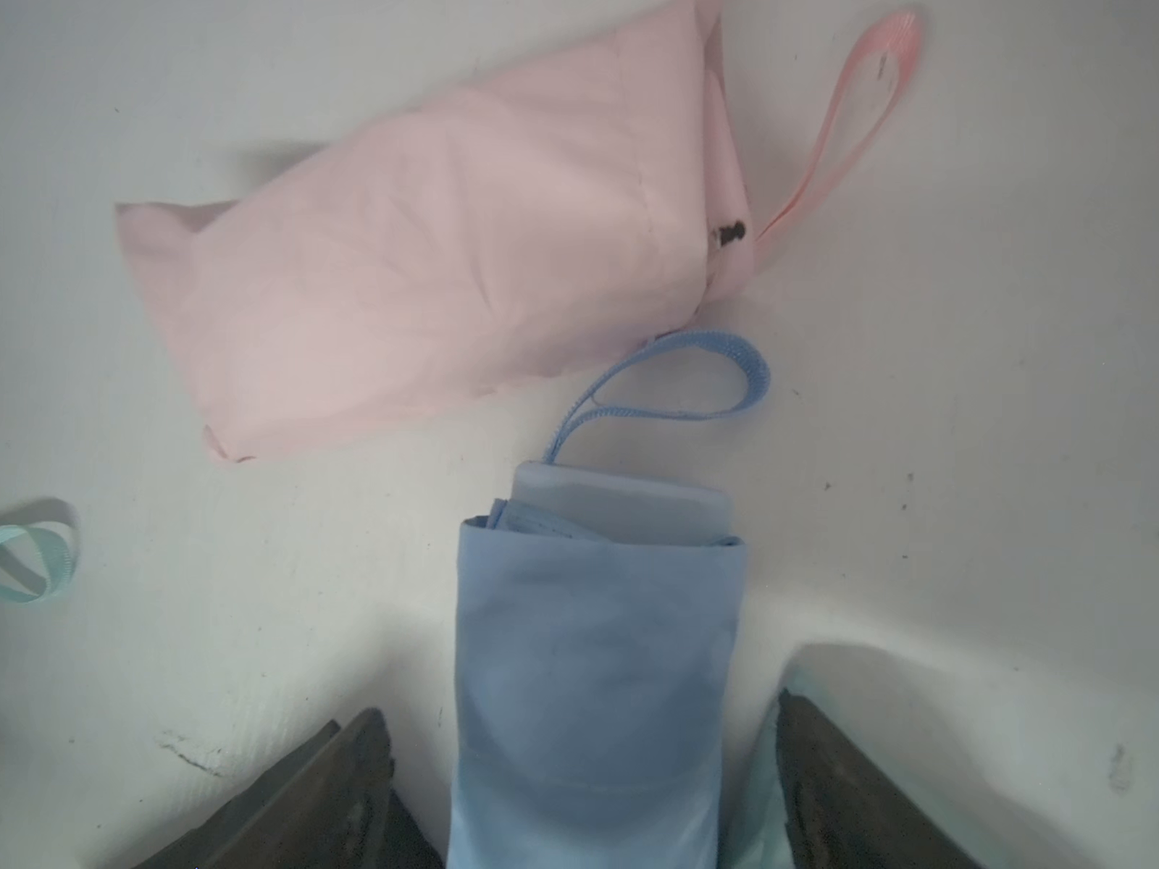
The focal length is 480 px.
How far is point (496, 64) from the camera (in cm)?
16.3
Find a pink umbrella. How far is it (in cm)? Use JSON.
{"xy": [437, 247], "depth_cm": 11.8}
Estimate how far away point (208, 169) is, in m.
0.196
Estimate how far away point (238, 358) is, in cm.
13.4
